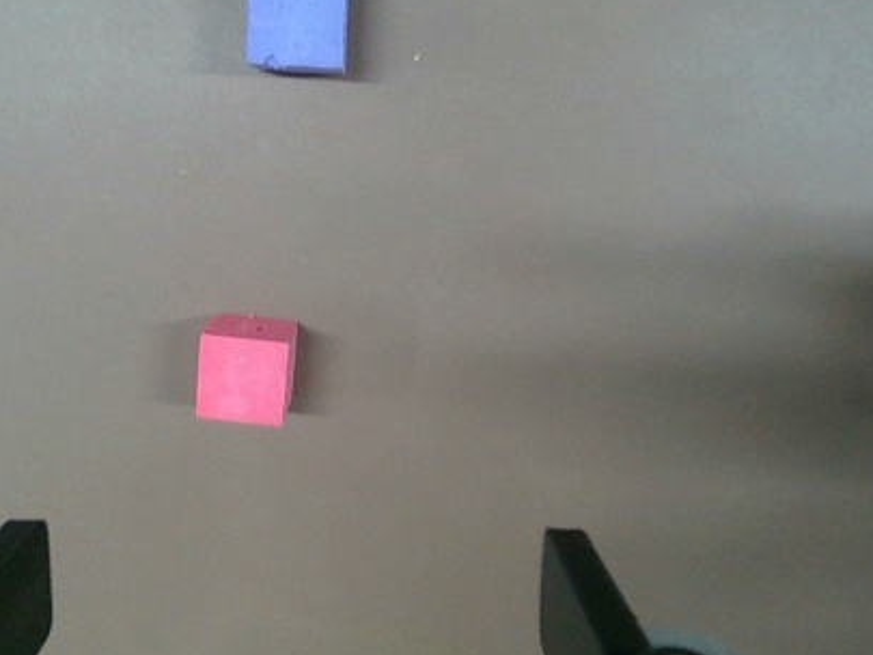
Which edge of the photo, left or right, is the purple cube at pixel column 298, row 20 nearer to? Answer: left
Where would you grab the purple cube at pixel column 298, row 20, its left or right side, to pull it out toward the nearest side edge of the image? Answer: left
